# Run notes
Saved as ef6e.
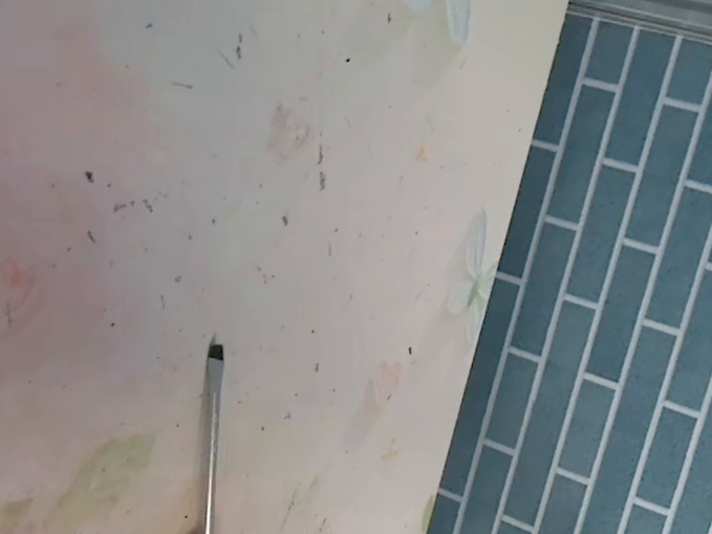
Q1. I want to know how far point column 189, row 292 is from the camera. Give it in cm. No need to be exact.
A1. Depth: 35 cm.

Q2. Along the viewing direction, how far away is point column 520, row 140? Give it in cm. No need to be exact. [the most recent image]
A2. I'd estimate 61 cm.

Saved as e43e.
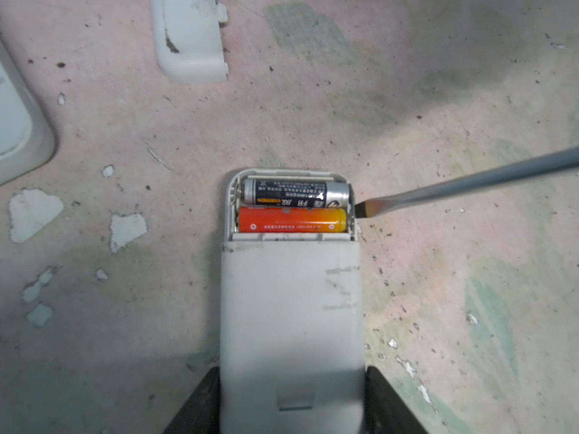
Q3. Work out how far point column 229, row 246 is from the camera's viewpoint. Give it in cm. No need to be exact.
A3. Roughly 9 cm.

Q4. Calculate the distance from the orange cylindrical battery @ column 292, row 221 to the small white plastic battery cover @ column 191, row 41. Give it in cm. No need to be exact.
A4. About 8 cm.

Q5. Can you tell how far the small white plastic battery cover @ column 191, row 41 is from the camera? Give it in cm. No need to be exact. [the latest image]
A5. Around 10 cm.

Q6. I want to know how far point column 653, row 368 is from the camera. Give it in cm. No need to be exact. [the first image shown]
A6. Approximately 62 cm.

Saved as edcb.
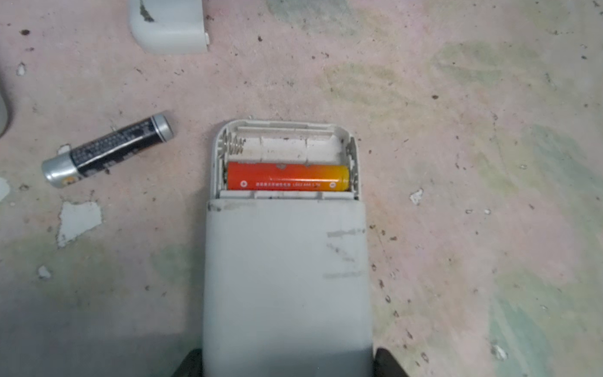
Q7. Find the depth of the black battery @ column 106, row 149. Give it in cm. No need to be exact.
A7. Around 10 cm.

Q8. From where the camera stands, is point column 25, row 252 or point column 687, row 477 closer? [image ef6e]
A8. Point column 25, row 252, it seems.

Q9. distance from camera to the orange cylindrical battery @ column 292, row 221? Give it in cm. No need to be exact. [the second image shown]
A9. I'd say 9 cm.

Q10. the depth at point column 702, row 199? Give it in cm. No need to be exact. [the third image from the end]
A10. I'd estimate 61 cm.

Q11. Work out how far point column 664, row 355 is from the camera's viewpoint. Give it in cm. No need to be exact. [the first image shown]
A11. It's roughly 61 cm from the lens.

